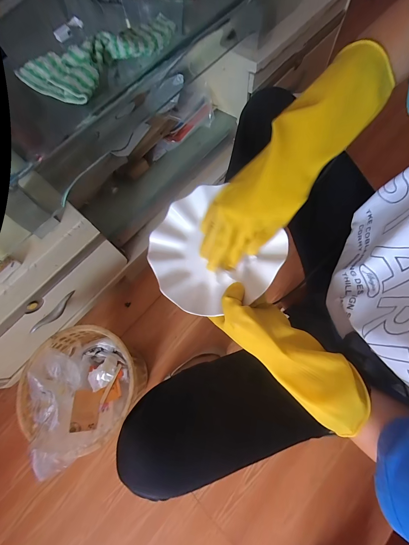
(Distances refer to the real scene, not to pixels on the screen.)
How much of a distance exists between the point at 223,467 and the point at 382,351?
24.4 centimetres

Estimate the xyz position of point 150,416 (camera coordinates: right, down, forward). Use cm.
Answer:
(-7.7, 20.3, 34.5)

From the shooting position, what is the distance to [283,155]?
0.265 metres

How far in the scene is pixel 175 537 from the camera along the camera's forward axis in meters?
0.634

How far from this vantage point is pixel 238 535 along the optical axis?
2.026ft

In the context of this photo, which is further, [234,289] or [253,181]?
[234,289]

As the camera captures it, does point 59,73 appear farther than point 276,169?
Yes

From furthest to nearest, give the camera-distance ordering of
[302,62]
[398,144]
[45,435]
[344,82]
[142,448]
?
[398,144], [302,62], [45,435], [142,448], [344,82]

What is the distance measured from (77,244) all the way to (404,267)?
1.911 ft

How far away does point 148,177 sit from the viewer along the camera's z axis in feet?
2.645

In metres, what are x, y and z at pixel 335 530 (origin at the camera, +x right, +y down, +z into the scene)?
(0.319, 0.630, 0.596)

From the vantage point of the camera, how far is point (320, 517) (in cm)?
61.0

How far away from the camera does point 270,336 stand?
11.28 inches

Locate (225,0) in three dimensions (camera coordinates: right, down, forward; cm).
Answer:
(5.5, -72.8, 65.3)

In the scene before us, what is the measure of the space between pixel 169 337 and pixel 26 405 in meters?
0.402

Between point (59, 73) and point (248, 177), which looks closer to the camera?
point (248, 177)

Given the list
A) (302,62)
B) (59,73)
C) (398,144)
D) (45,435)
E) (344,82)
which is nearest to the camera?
(344,82)

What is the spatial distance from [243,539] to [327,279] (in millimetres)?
693

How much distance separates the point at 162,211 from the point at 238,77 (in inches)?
17.41

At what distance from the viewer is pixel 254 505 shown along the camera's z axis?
2.119ft

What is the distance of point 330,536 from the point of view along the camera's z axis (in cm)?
58.9

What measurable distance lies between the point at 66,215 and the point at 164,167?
1.323ft

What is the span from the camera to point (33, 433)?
51.8 cm
